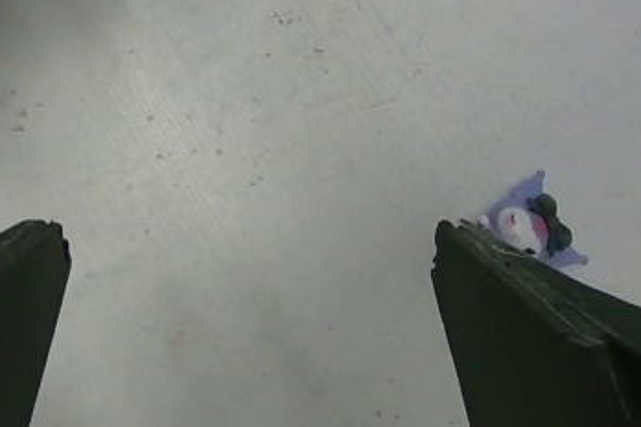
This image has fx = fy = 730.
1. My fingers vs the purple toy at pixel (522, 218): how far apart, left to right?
Right 0.152 meters.
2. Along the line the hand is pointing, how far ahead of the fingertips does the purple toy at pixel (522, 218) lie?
Around 0.129 meters.
